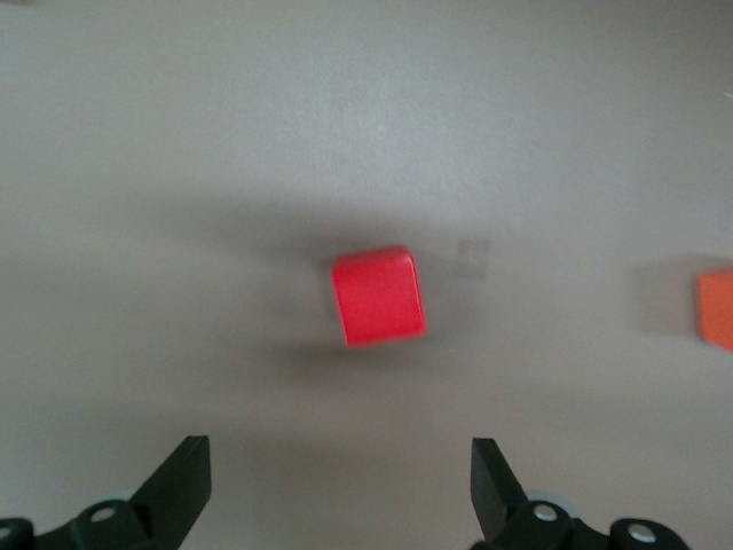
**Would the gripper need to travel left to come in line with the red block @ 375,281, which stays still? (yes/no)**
No.

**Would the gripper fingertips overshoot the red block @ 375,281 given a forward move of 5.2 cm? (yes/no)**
No.

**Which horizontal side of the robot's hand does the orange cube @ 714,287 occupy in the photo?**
Right.

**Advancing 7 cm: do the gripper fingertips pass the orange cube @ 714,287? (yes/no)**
No.

